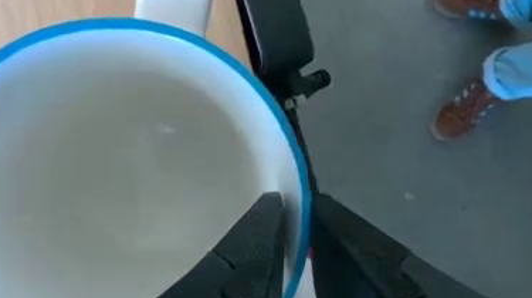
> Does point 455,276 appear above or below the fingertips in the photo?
Below
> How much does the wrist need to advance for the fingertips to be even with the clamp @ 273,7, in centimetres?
10.8 centimetres
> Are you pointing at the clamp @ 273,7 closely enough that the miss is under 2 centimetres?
No
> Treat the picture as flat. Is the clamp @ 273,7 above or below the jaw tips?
Above
